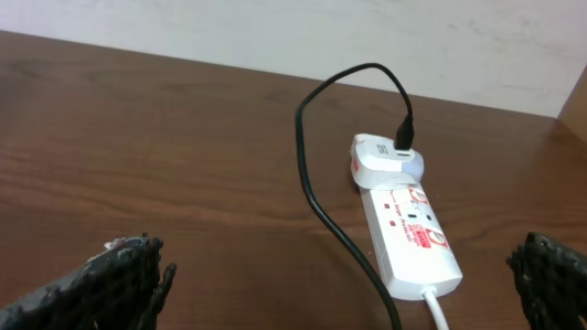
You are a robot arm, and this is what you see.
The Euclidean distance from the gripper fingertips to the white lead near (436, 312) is 19 cm.
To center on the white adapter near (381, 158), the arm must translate right.
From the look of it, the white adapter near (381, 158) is 35 cm from the camera.
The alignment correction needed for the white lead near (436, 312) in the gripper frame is 7 cm right and 14 cm down.
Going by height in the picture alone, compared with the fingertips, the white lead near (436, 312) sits lower.
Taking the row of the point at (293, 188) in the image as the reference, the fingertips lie below it.
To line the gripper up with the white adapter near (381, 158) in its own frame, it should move 5 cm right and 9 cm down.
